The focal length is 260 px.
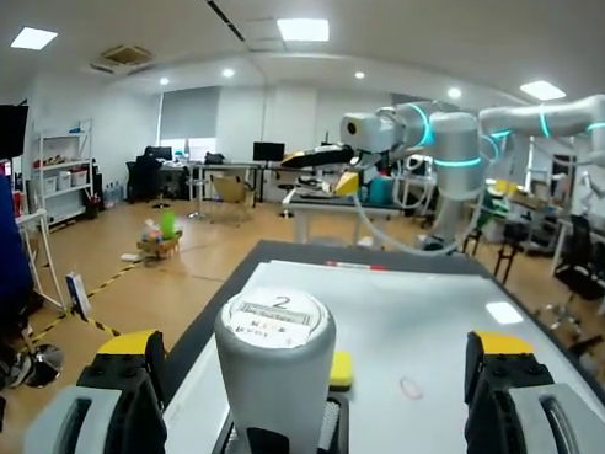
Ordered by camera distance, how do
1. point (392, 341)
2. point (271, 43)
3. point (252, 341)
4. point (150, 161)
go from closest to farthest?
1. point (252, 341)
2. point (392, 341)
3. point (271, 43)
4. point (150, 161)

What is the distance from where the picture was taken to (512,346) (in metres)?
0.064

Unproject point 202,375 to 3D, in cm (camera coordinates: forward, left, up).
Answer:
(26.8, 12.7, -18.4)

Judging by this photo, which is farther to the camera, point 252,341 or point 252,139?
point 252,139

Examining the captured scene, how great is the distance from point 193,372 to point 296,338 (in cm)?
27.2

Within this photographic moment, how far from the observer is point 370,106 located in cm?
462.9

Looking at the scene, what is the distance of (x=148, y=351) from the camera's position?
76 millimetres

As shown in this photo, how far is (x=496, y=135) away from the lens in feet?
1.799

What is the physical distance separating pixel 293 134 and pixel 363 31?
2.661m

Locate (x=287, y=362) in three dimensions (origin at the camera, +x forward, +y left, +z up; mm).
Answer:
(80, 6, -46)

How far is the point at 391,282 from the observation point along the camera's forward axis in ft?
1.791

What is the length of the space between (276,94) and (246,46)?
1664 mm

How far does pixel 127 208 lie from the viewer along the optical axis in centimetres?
403.7

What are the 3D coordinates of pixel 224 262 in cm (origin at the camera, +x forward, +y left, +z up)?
(242.3, 75.5, -34.4)

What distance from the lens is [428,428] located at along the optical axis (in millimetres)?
195

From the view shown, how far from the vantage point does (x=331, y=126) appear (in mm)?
4779

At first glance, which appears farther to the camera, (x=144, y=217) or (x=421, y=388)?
(x=144, y=217)

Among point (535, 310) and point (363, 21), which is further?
point (363, 21)

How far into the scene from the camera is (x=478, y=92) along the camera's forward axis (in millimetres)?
3327

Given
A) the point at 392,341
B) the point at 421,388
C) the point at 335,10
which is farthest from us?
the point at 335,10

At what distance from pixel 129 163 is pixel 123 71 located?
6.250ft

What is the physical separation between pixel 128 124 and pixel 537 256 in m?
7.843

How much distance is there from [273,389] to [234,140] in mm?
5400
